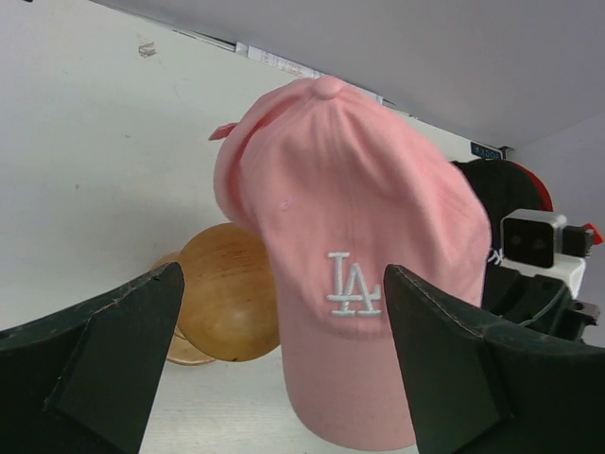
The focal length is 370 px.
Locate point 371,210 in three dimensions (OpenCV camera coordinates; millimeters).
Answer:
(41, -11, 197)

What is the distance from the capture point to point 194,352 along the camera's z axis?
0.481m

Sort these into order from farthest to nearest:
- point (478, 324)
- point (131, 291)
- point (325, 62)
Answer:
point (325, 62), point (131, 291), point (478, 324)

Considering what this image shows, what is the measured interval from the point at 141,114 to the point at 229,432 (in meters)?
0.468

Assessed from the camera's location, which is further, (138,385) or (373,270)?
(373,270)

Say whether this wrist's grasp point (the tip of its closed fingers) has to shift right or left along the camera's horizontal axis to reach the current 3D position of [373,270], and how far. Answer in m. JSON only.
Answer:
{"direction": "right", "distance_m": 0.048}

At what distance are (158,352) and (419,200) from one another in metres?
0.134

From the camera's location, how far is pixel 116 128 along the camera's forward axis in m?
0.524

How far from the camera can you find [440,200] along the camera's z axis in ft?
0.616

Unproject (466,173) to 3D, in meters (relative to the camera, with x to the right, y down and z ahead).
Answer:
(0.271, -0.090, 0.585)

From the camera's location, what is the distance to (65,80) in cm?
50.9

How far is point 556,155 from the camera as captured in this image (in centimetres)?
86.3

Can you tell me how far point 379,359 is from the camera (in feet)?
0.702

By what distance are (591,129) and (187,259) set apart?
0.922 m

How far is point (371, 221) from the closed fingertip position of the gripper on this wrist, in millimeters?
71

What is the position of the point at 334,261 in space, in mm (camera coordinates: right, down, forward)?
(22, 17, 207)

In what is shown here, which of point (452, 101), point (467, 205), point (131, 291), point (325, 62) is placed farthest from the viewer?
point (452, 101)

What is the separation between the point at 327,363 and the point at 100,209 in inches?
15.83

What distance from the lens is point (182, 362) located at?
475mm

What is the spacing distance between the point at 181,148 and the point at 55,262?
23.2 cm

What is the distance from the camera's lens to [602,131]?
784 mm

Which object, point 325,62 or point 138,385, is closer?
point 138,385

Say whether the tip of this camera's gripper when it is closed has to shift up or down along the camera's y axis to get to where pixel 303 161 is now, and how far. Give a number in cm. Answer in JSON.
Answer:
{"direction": "up", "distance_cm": 5.3}

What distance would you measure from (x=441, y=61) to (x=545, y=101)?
0.275m

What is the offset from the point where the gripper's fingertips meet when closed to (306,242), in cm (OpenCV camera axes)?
(1.2, -1.0, 5.7)

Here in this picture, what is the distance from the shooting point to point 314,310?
209 mm

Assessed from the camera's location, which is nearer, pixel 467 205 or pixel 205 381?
pixel 467 205
